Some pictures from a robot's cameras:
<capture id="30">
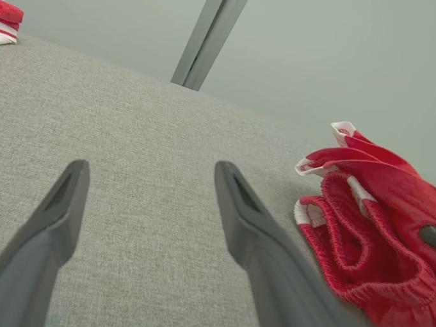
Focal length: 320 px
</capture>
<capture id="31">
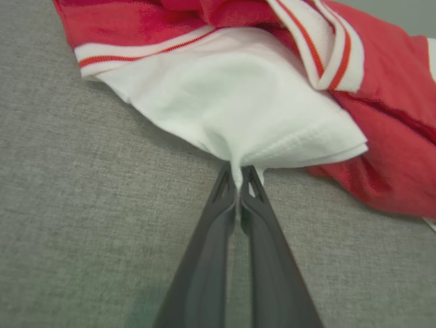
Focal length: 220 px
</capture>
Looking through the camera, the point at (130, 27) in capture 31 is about 112 millimeters away.
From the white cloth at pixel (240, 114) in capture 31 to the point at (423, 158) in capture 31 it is 80 millimeters.
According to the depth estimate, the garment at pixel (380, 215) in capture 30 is 244 millimeters from the camera.
